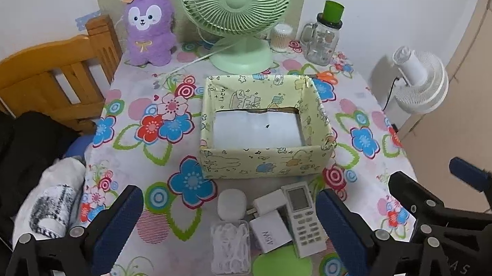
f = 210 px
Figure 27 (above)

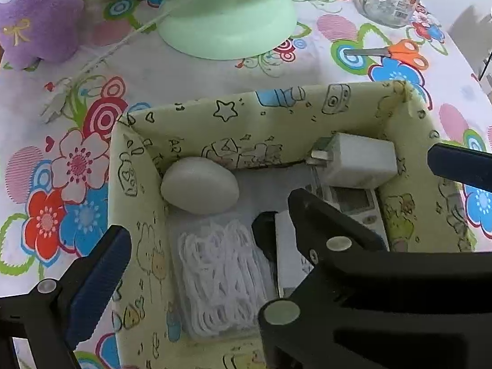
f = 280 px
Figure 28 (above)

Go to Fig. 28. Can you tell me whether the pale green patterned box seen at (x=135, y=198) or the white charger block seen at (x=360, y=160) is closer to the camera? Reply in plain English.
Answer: Depth-wise, of the pale green patterned box seen at (x=135, y=198) and the white charger block seen at (x=360, y=160), the nearer is the pale green patterned box.
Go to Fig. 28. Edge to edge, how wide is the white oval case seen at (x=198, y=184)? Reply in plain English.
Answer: The physical width of the white oval case seen at (x=198, y=184) comes out to 2.2 inches.
